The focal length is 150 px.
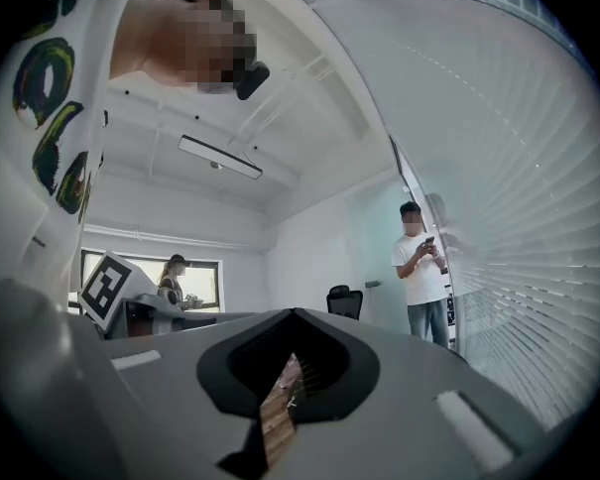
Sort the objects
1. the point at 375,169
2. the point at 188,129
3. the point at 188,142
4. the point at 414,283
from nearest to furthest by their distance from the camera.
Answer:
the point at 414,283
the point at 188,142
the point at 188,129
the point at 375,169

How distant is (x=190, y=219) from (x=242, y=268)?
60.61 inches

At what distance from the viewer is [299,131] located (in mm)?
2304

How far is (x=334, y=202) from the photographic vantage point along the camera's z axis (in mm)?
2631

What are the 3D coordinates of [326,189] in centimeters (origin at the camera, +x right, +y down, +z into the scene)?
(52.7, -97.7, 279.7)

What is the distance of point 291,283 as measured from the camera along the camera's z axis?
3020 millimetres

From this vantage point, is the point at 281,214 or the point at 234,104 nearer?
the point at 234,104

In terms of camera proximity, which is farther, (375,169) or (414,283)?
(375,169)

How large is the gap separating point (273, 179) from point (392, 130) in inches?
92.10

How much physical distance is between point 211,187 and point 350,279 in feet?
11.083

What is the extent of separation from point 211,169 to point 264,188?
4.237 ft

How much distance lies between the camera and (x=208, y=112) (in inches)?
61.39

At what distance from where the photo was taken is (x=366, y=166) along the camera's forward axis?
2.325 meters

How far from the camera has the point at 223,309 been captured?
269.7cm

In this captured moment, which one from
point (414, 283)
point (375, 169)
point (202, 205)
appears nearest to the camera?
point (414, 283)

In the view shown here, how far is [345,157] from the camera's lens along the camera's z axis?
103.58 inches

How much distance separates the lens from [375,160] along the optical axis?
222.7 centimetres

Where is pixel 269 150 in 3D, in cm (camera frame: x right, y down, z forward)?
(-58.6, -173.5, 256.8)

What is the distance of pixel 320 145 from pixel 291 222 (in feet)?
5.756

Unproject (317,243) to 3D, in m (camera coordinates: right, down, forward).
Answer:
(0.330, 0.065, 2.740)

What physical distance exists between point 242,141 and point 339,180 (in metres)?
1.880

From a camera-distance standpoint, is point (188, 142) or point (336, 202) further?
point (336, 202)

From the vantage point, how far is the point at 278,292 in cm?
322.3
